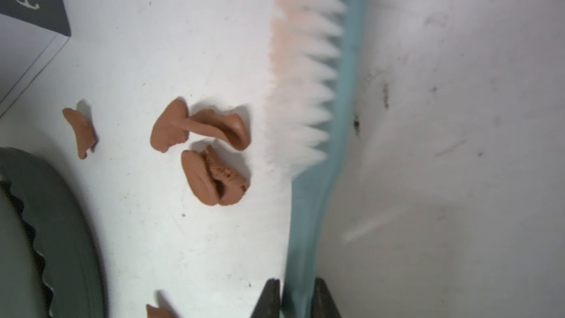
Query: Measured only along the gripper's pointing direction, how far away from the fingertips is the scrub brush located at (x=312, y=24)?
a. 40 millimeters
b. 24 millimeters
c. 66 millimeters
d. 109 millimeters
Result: b
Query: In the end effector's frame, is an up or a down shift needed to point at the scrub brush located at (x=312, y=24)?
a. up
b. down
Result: a
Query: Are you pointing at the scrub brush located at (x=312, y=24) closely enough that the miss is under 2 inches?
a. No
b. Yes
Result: a
